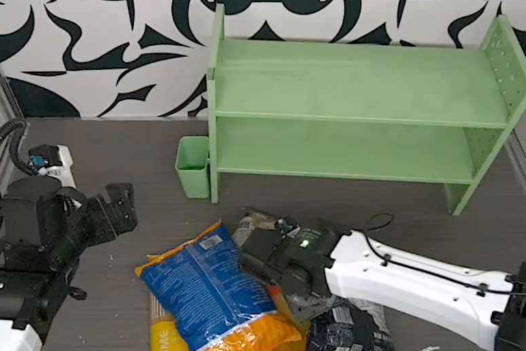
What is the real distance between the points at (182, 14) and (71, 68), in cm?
29.2
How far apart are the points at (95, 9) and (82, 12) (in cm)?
2.7
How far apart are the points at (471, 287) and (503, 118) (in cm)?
46.6
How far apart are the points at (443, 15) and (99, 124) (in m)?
0.82
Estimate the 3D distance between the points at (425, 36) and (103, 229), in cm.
81.5
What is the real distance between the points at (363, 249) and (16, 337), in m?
0.36
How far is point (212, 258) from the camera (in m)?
0.90
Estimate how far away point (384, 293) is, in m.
0.54
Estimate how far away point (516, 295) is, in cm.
47.8
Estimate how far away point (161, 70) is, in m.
1.16
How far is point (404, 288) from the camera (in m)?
0.53
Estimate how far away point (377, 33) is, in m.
1.10
